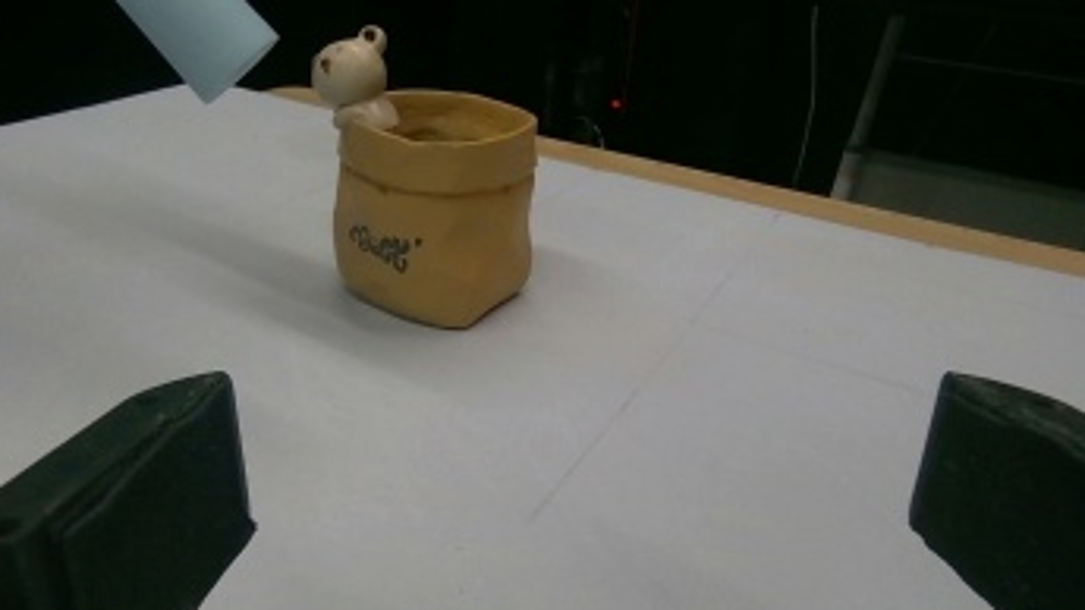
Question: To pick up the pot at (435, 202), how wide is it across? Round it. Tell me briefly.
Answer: Width-wise, the pot at (435, 202) comes in at 0.08 m.

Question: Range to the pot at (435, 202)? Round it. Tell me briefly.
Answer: The pot at (435, 202) is at a depth of 0.25 m.

